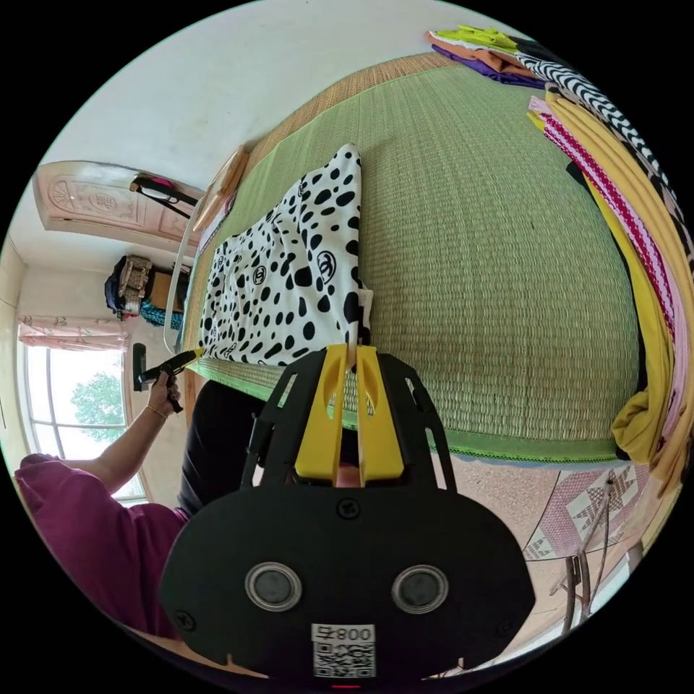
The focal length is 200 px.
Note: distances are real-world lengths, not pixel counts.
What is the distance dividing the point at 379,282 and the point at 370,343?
0.205 ft

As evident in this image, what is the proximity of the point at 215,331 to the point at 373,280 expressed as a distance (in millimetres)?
442

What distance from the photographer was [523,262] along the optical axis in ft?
0.395

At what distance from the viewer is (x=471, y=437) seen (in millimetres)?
134

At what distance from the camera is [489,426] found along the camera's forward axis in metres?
0.127

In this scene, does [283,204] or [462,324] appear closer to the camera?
[462,324]

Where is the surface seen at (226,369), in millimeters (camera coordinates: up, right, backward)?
(-33, -265, -388)

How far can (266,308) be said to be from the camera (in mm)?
307

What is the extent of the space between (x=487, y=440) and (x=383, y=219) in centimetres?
24.1

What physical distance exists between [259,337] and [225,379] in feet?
0.554

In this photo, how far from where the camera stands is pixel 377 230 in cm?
20.5

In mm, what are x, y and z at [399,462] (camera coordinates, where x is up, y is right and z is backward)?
(-37, 17, -62)

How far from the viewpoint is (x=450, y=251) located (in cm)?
15.8

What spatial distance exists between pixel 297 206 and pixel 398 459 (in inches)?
14.56

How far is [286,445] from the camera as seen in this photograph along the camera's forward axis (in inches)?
2.57

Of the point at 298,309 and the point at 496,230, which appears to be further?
the point at 298,309

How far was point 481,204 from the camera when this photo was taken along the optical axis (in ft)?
0.456

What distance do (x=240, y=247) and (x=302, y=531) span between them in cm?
54.3

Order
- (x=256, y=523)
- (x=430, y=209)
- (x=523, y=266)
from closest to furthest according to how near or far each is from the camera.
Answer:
(x=256, y=523) < (x=523, y=266) < (x=430, y=209)

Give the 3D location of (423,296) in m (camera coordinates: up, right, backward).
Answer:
(0.051, 0.065, -0.170)

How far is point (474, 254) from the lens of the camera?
0.145 meters

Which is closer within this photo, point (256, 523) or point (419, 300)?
point (256, 523)

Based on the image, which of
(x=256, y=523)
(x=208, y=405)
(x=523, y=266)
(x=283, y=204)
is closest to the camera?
(x=256, y=523)
